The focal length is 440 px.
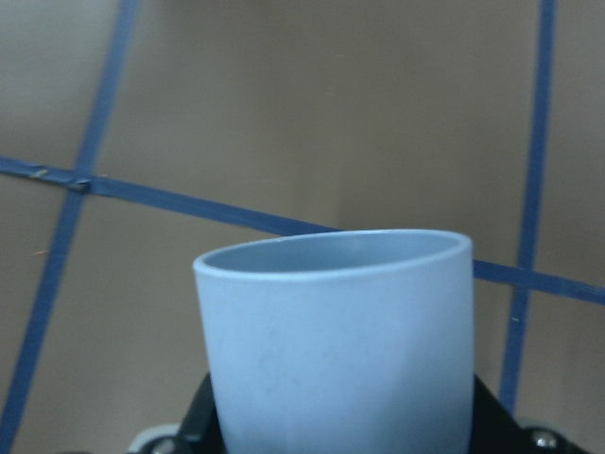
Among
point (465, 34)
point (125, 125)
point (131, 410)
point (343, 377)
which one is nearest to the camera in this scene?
point (343, 377)

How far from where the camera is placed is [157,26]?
9.80 inches

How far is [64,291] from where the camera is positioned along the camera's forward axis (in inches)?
8.78

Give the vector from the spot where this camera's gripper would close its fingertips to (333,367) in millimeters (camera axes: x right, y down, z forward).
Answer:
(-4, -21, -43)

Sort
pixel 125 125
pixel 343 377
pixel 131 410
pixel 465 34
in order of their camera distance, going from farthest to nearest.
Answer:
1. pixel 465 34
2. pixel 125 125
3. pixel 131 410
4. pixel 343 377

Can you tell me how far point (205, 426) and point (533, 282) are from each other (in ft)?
0.648

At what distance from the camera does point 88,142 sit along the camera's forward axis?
23.6 cm

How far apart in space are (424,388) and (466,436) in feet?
0.080

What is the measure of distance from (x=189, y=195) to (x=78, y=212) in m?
0.058

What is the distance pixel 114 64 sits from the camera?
0.243 meters

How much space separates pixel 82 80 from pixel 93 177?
56mm

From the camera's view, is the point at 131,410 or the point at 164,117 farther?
the point at 164,117

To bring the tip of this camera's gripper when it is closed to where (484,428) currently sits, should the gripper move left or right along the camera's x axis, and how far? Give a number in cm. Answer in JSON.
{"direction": "right", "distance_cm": 3.8}

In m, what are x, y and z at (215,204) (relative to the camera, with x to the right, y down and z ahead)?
(-0.047, -0.013, 0.235)

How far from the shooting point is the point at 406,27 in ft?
0.852

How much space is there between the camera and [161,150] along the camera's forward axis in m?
0.238

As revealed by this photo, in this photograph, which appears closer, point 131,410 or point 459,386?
point 459,386

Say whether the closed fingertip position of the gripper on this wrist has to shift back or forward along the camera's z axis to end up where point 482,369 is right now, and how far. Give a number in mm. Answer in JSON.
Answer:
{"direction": "forward", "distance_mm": 71}

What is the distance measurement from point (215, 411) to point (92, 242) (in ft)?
0.459

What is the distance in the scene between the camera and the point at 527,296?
0.239 m

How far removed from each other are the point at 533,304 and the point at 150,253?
0.680ft

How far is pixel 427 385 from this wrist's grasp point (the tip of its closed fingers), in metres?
0.043

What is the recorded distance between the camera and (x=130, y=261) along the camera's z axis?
0.228 m

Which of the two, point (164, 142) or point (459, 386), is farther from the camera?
point (164, 142)

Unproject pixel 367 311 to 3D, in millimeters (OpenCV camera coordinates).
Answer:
(17, 22, 115)

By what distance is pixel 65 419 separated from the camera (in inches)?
8.41

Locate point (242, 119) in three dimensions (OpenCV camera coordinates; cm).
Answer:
(-3.4, -6.0, 24.4)
